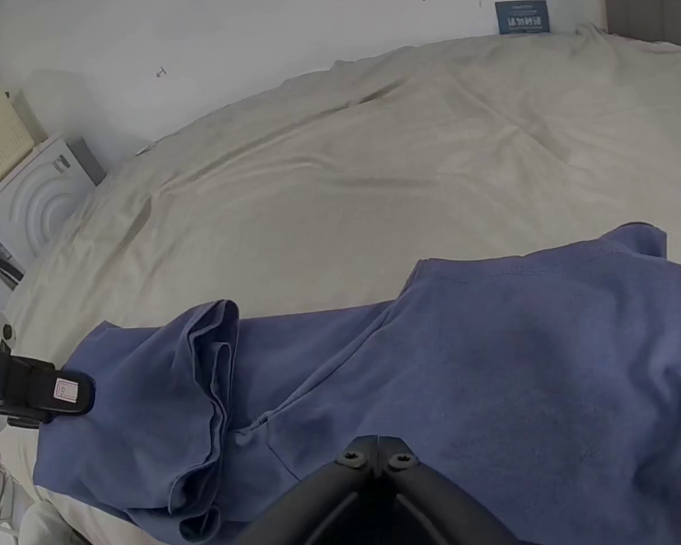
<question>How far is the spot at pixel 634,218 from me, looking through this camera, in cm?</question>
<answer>18.7</answer>
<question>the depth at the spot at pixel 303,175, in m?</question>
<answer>0.382</answer>
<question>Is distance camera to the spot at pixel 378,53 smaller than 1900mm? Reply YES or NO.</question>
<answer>YES</answer>
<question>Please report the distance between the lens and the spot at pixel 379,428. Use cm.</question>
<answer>14.8</answer>
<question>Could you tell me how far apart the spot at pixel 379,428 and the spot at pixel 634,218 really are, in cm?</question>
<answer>24.8</answer>
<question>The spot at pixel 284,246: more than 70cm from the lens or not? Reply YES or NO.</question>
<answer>NO</answer>
